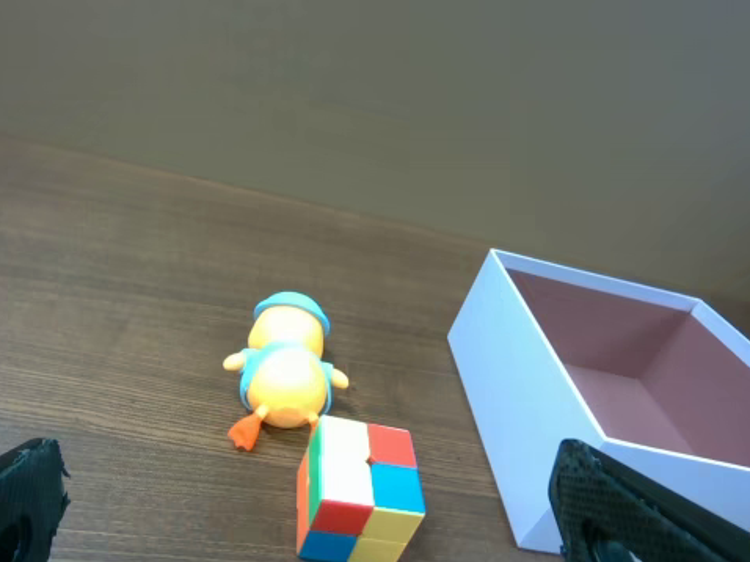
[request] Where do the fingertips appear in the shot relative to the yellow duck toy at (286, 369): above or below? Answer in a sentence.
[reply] In the shot, the fingertips are below the yellow duck toy at (286, 369).
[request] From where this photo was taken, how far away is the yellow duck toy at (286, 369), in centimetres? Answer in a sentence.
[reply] The yellow duck toy at (286, 369) sits about 29.7 cm away.
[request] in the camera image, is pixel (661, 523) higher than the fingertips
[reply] No.
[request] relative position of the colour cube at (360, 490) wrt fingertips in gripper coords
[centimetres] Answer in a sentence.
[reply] Move 2.3 cm right, 11.3 cm down and 9.5 cm forward.
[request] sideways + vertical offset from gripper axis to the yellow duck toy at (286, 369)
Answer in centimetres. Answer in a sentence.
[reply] Aligning the claw with the yellow duck toy at (286, 369) in the gripper's frame takes 1.4 cm left and 10.3 cm down.
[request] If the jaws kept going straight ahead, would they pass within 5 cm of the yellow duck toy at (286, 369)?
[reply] No
